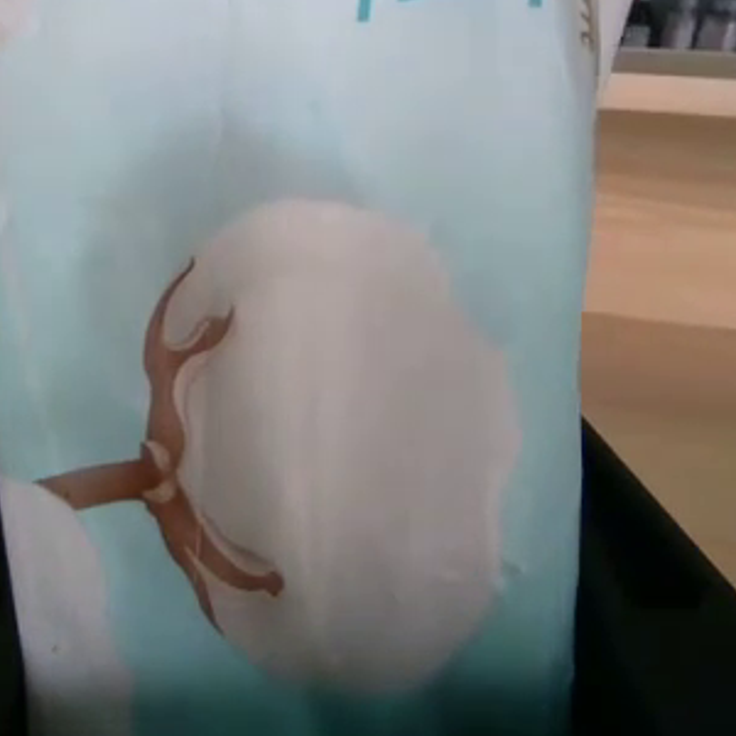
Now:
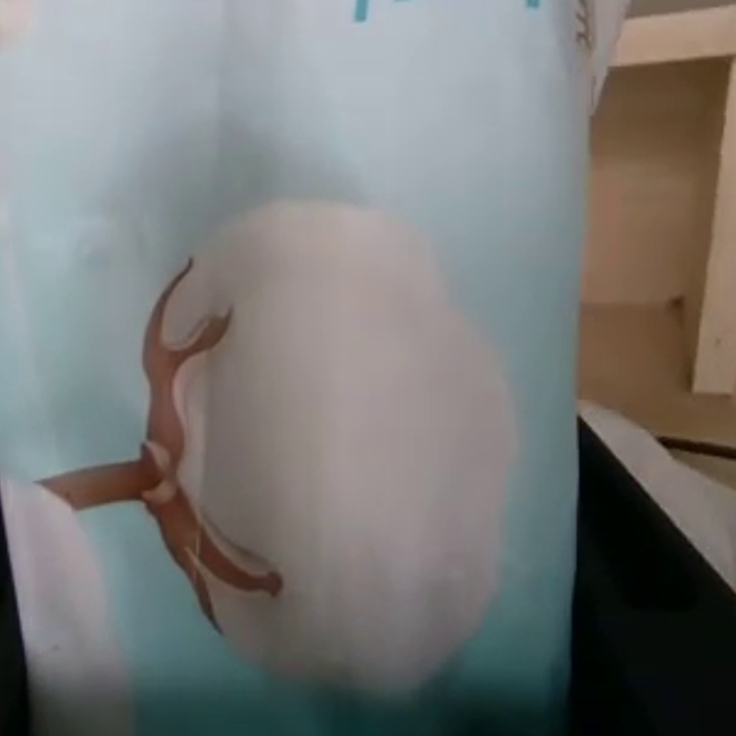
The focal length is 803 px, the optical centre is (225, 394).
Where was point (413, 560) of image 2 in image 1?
moved
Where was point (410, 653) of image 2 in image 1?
moved
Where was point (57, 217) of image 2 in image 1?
moved
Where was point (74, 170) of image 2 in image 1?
moved
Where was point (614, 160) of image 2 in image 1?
hidden
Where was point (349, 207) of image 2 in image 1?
moved
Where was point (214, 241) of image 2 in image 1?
moved
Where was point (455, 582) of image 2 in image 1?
moved
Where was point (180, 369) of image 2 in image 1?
moved
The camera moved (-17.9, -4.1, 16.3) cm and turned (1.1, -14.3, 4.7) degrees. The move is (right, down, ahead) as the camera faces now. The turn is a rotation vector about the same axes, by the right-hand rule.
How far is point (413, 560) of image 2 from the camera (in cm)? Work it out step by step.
Match in image 1: it moved, so can't triangulate
Depth by eye ≈ 7.7 cm
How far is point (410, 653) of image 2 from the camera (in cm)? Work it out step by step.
Match in image 1: it moved, so can't triangulate
Depth by eye ≈ 7.8 cm
